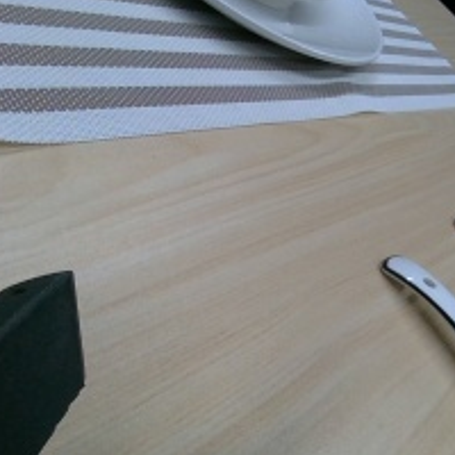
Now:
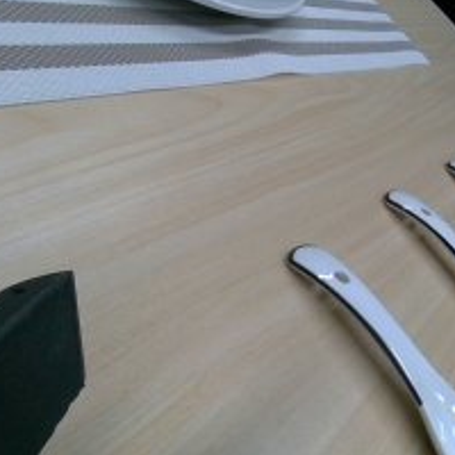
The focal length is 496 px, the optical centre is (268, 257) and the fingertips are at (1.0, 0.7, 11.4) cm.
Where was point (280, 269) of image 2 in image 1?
[377, 274]
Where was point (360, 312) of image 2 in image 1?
[446, 311]
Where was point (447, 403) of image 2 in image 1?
out of view
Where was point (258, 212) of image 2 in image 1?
[356, 227]
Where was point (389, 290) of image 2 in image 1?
out of view
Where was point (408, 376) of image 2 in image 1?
out of view
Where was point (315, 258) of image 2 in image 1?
[404, 266]
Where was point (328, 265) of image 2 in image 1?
[416, 272]
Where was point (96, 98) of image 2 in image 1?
[228, 129]
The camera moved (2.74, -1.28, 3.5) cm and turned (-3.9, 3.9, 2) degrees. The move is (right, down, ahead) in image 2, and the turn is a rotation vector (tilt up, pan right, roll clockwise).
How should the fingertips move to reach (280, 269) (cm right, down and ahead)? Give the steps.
Same point in image 1: (377, 274)
Lens distortion: small
With the camera's turn undone = (377, 274) rotated by (3.9, -3.9, -2) degrees = (342, 237)
Disparity in x = 342 - 280 = 62 px
Pixels from centre = 342 - 268 = 74 px
Depth = (focal length × move right - pixels from centre × move ahead) / disparity = (496 × 2.74 - 74 × 3.5) / 62 = (1359.04 - 259) / 62 = 1100.04 / 62 = 17.7 cm
Right of the camera = (x - centre x) × depth / focal length = (280 - 268) × 17.7 / 496 = 0.4 cm
Down from the camera = (y - centre y) × depth / focal length = (269 - 257) × 17.7 / 496 = 0.4 cm
Offset = (right, down, depth) - fingertips = (0.4, 0.4, 17.7) - (1.0, 0.7, 11.4) = (-0.6, -0.3, 6.3) cm
Between the fingers? no
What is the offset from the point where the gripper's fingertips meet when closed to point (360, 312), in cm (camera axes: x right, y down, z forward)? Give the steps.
Same point in image 1: (446, 311)
Lens distortion: small
With the camera's turn undone = (446, 311) rotated by (3.9, -3.9, -2) degrees = (409, 271)
Disparity in x = 409 - 360 = 49 px
Pixels from centre = 409 - 268 = 141 px
Depth = (focal length × move right - pixels from centre × move ahead) / disparity = (496 × 2.74 - 141 × 3.5) / 49 = (1359.04 - 493.5) / 49 = 865.54 / 49 = 17.7 cm
Right of the camera = (x - centre x) × depth / focal length = (360 - 268) × 17.7 / 496 = 3.3 cm
Down from the camera = (y - centre y) × depth / focal length = (312 - 257) × 17.7 / 496 = 2.0 cm
Offset = (right, down, depth) - fingertips = (3.3, 2.0, 17.7) - (1.0, 0.7, 11.4) = (2.3, 1.3, 6.3) cm
Between the fingers? no
